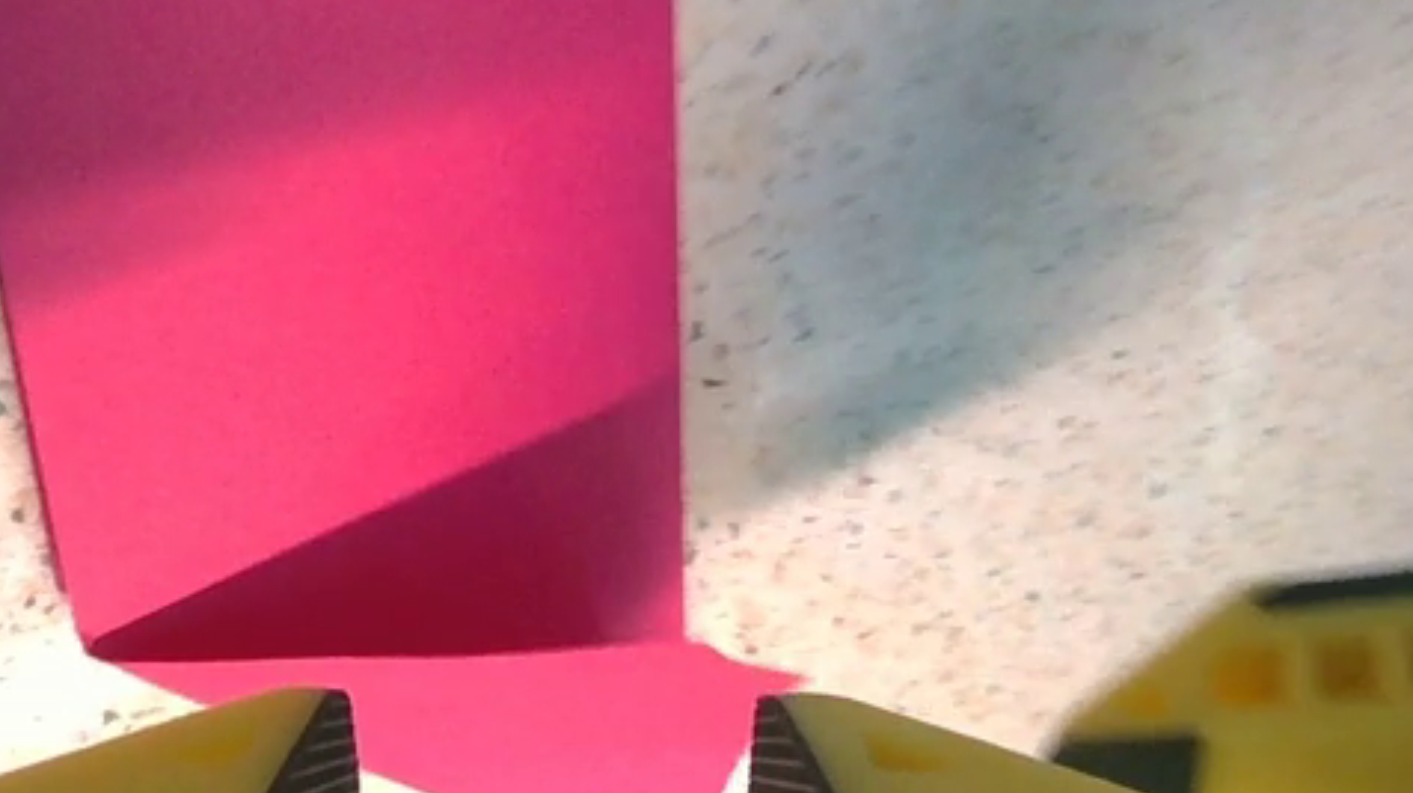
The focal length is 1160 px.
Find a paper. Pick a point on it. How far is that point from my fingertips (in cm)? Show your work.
Where the fingertips would meet: at (552, 743), depth ~ 9.3 cm
Paper: at (316, 37), depth ~ 14.2 cm
Forward = object depth - fingertip depth = 14.2 - 9.3 = 4.9 cm
Right of the fingertips ~ -2.8 cm
Down from the fingertips ~ -6.9 cm
Straight-line distance = sqrt(forward**2 + right**2 + down**2) = sqrt(4.9**2 + (-2.8)**2 + (-6.9)**2) = 8.9 cm
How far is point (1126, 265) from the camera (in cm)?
24.6
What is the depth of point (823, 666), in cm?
22.3
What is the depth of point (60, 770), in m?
0.073
